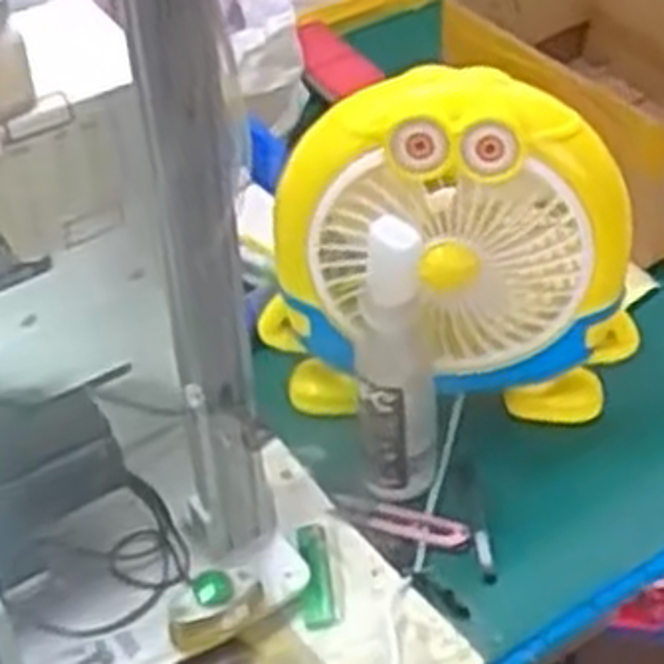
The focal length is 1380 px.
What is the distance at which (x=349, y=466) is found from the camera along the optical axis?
0.949 m

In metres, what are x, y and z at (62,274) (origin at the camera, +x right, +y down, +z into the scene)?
(-0.154, -0.033, 0.803)

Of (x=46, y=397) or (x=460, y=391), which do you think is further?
(x=460, y=391)

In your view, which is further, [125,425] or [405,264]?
[125,425]

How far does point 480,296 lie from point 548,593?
0.204 metres

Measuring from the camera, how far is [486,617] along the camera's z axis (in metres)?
0.885

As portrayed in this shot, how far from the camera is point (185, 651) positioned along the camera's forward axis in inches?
33.76

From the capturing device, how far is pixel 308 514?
3.108ft

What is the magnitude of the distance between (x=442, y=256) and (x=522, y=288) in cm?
7.3

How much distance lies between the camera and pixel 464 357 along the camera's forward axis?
3.185 feet

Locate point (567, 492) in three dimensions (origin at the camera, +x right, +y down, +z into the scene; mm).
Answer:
(165, 112, 958)

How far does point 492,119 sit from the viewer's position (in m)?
0.843

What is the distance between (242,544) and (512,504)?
190mm

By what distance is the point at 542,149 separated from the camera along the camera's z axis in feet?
2.863

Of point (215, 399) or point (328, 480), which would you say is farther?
point (328, 480)

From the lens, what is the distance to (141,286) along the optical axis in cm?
84.9

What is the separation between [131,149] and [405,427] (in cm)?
27.7

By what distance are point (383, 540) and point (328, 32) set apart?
24.93 inches

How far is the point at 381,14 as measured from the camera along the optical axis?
56.42 inches

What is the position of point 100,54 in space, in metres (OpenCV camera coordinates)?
(-0.126, -0.152, 0.757)

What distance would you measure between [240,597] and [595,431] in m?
0.300
